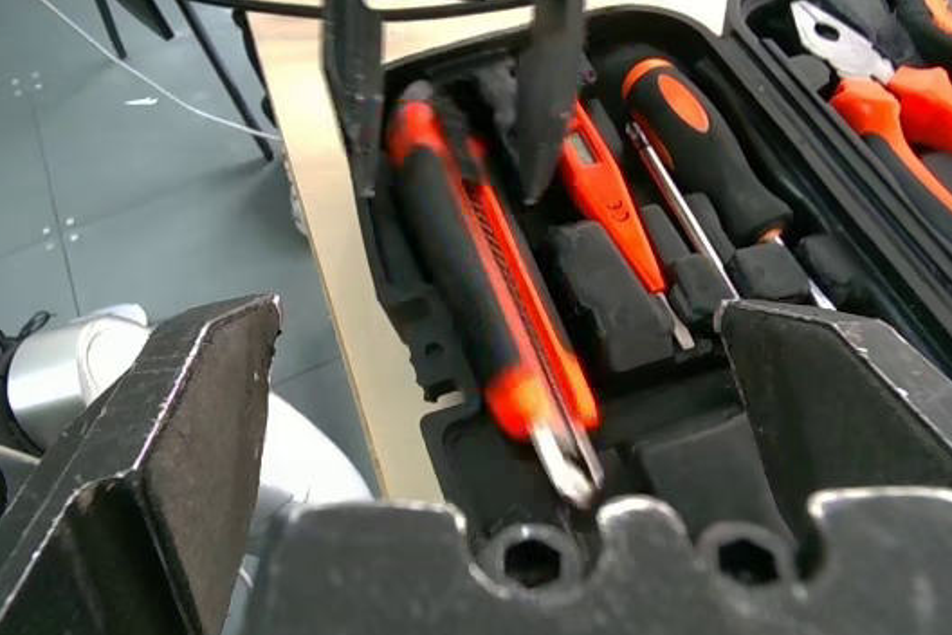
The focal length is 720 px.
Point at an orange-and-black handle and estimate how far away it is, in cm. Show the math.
Pixel: (691, 138)
Edges: (674, 173), (732, 129)
Apparent size = sqrt((732 - 674)^2 + (173 - 129)^2) = 73 px
True size ≈ 2.3 cm
Distance from the camera = focal length * true size / apparent size = 720 * 2.3 / 73 = 22.7 cm
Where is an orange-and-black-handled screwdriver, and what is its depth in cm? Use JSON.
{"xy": [475, 255], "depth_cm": 20.4}
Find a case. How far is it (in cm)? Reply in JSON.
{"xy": [675, 437], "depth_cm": 18.4}
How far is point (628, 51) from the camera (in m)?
0.273
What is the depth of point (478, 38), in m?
0.260
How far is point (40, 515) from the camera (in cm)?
5.6
